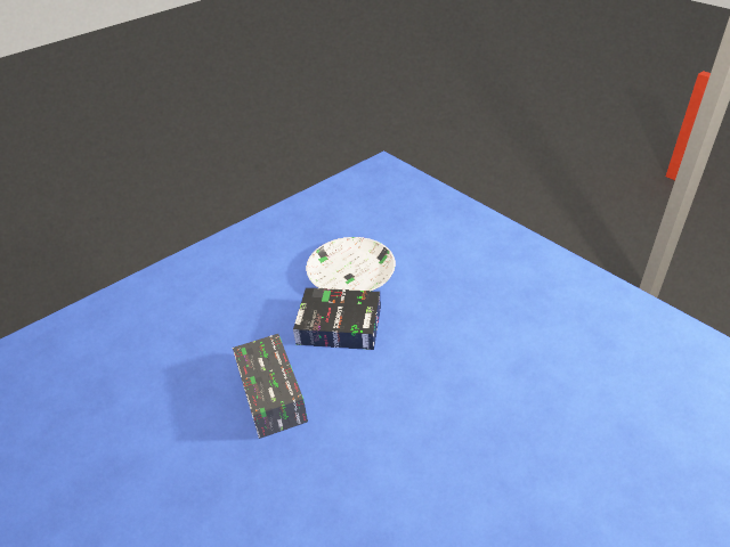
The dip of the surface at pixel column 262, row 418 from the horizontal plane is 89°.
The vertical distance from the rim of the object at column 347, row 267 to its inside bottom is 1.5 centimetres.
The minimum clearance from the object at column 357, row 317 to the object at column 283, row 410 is 2.9 centimetres.
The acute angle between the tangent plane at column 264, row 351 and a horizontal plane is 0°.
